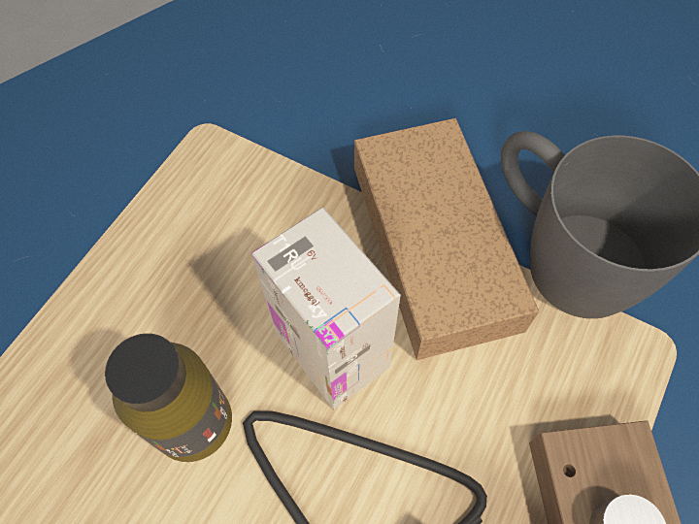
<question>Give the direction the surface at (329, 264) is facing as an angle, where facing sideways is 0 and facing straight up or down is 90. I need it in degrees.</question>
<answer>90</answer>
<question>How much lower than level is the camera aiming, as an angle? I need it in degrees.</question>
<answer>63</answer>
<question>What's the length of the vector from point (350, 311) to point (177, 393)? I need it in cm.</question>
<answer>8.0</answer>
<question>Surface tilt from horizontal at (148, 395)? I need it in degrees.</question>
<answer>1</answer>
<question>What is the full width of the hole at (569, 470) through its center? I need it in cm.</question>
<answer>0.6</answer>
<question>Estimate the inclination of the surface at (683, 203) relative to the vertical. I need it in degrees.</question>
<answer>2</answer>
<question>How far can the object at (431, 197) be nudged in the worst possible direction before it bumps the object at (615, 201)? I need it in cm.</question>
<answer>1.1</answer>
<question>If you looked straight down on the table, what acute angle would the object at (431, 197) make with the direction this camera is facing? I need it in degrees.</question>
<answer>14</answer>
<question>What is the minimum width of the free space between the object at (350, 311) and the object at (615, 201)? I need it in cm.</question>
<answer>9.2</answer>
